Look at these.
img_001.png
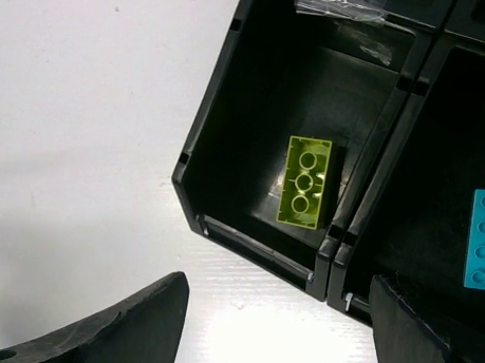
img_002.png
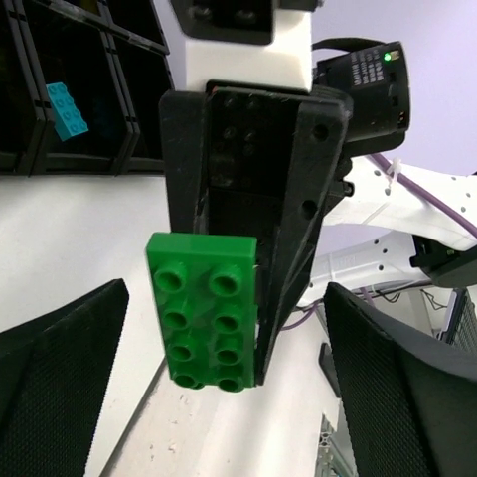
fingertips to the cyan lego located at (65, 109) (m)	0.41
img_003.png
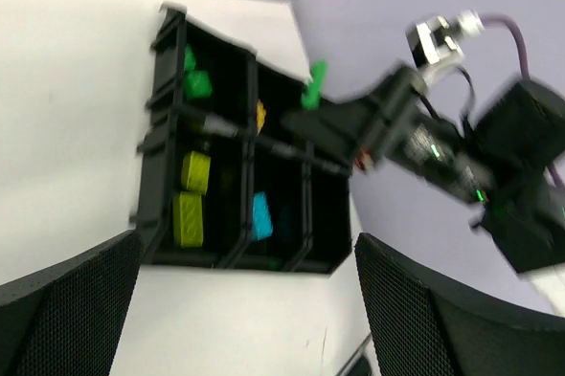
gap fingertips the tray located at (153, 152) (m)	0.33
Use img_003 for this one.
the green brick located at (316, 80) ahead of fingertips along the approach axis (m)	0.22
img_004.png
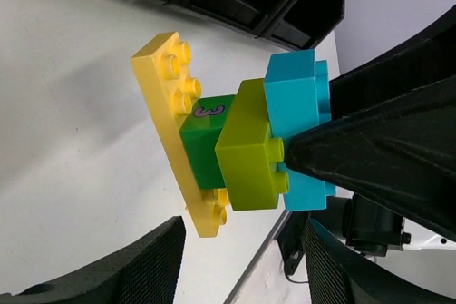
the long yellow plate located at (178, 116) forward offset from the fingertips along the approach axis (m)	0.03
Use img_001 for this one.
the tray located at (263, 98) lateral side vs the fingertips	left
